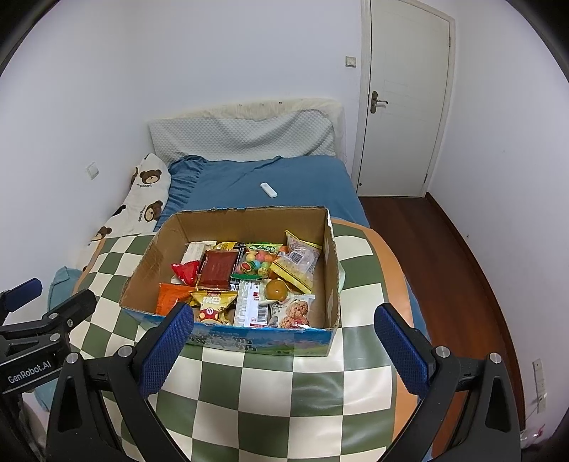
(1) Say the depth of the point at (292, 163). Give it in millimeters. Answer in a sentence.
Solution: The range from the camera to the point at (292, 163) is 1602 millimeters.
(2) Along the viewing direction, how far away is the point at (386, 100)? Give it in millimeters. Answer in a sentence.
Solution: The distance between the lens and the point at (386, 100) is 1459 millimeters.
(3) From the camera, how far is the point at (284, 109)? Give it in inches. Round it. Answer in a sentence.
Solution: Seen from the camera, the point at (284, 109) lies at a depth of 59 inches.
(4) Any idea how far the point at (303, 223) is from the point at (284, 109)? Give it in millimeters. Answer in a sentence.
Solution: The point at (303, 223) and the point at (284, 109) are 1438 millimeters apart.
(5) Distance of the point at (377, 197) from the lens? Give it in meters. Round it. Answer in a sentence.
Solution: In this image, the depth of the point at (377, 197) is roughly 2.10 meters.
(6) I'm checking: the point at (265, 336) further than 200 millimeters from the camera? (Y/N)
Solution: Y.
